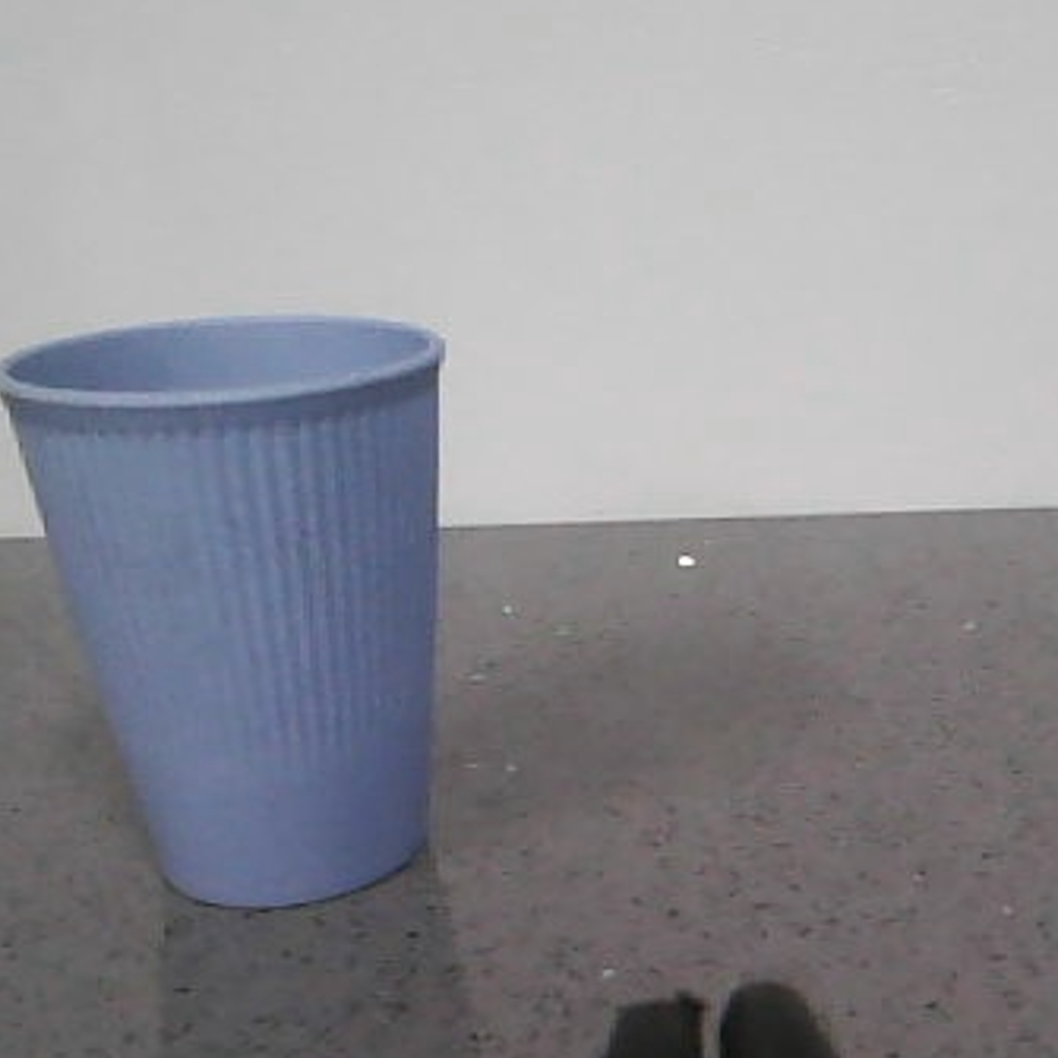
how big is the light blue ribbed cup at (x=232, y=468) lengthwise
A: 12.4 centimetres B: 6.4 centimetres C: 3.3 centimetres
A: 12.4 centimetres
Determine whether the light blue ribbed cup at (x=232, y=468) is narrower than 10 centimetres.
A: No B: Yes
B: Yes
